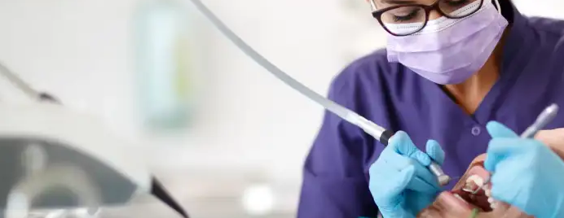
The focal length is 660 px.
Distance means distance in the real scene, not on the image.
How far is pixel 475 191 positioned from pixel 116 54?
103 centimetres

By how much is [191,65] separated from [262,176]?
33cm

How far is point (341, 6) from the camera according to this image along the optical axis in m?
1.64

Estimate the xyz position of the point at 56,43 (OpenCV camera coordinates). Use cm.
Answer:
(-55, -16, 165)

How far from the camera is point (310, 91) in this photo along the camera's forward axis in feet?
3.73

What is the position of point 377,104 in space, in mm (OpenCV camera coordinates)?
(170, -8, 1159)

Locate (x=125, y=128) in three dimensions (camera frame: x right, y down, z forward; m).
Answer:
(-0.39, 0.05, 1.69)

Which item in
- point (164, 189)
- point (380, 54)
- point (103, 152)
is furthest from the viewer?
point (164, 189)

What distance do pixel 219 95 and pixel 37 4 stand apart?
0.49m

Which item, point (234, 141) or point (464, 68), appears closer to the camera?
point (464, 68)

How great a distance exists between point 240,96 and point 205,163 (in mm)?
194

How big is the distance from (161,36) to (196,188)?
0.39 m

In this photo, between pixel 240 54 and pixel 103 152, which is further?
pixel 240 54

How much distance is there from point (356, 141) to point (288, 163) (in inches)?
20.0

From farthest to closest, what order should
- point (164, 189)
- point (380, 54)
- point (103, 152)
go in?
1. point (164, 189)
2. point (380, 54)
3. point (103, 152)

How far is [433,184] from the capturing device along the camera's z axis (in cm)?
91

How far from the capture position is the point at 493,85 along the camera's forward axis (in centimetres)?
111

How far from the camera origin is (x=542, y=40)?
1.13m

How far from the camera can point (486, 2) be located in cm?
102

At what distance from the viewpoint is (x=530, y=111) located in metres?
1.07

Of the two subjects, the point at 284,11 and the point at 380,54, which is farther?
the point at 284,11

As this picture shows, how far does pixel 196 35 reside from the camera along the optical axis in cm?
167

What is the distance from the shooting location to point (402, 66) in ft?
3.90
